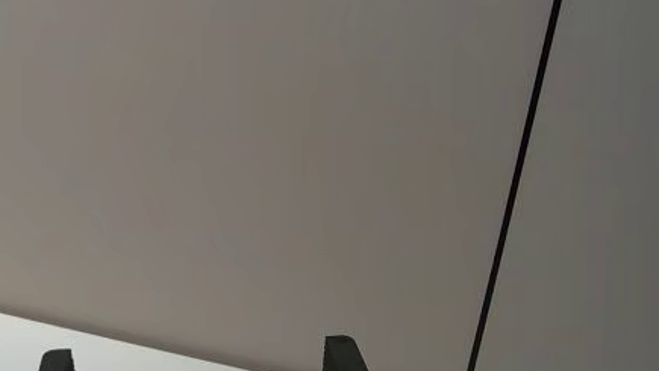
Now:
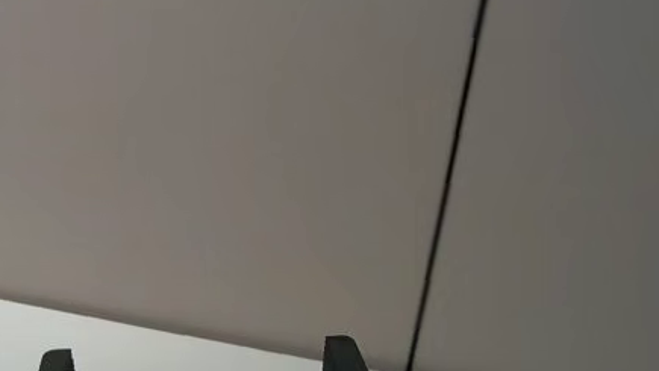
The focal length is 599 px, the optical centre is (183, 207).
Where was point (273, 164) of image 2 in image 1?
[320, 194]
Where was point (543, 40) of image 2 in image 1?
[613, 72]
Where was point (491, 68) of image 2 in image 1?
[555, 101]
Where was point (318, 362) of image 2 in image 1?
out of view
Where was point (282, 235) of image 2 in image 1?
[328, 266]
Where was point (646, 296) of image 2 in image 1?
out of view
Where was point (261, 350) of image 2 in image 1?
out of view
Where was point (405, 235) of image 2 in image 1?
[458, 270]
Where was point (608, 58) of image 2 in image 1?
out of view
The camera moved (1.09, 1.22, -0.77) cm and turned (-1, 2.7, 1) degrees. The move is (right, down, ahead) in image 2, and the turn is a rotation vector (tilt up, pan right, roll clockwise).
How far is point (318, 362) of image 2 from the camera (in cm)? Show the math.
Match in image 1: out of view, so can't triangulate
Depth by eye ≈ 44.3 cm
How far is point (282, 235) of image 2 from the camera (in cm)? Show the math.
Match in image 1: (328, 266)
Lens distortion: small
Corrected for the turn = (328, 266) rotated by (1, -2.7, -1) degrees = (299, 253)
Disparity in y = 253 - 235 = 18 px
Pixels from centre = 253 - 207 = 46 px
Depth = (focal length · move down - pixels from centre · move ahead) / disparity = (599 · 1.22 - 46 · (-0.77)) / 18 = (730.78 - (-35.42)) / 18 = 766.2 / 18 = 42.6 cm
